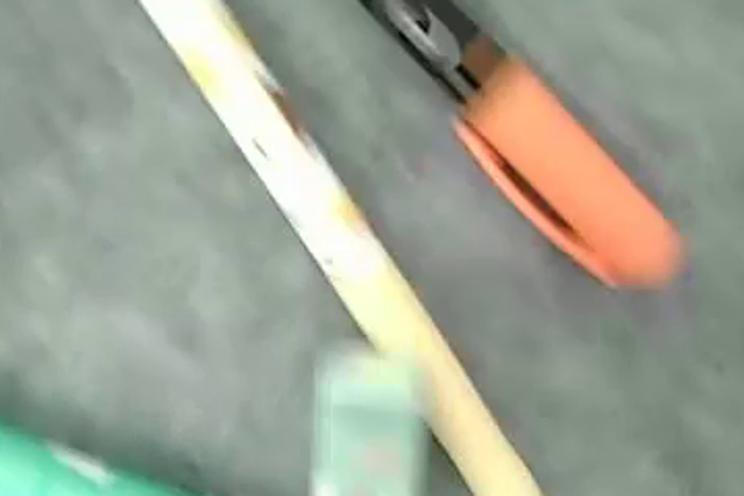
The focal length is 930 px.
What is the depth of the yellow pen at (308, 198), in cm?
15.0
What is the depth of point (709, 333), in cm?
17.4
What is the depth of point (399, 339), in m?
0.161
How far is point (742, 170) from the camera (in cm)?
16.6
